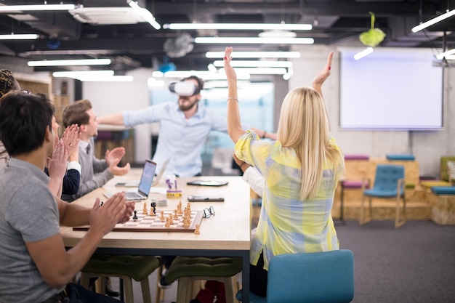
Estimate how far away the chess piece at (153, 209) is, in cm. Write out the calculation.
Edges: (153, 202), (152, 215)
Physical size ≈ 7.7 cm
Apparent size = √((153 - 152)² + (215 - 202)²) = 13 px
Focal length ≈ 500 px
Distance from the camera = focal length · physical size / apparent size = 500 · 7.7 / 13 = 296.2 cm
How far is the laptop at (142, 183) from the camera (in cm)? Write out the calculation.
Edges: (107, 198), (152, 161)
Physical size ≈ 40.8 cm
Apparent size = √((152 - 107)² + (198 - 161)²) = 58 px
Distance from the camera = focal length · physical size / apparent size = 500 · 40.8 / 58 = 351.7 cm
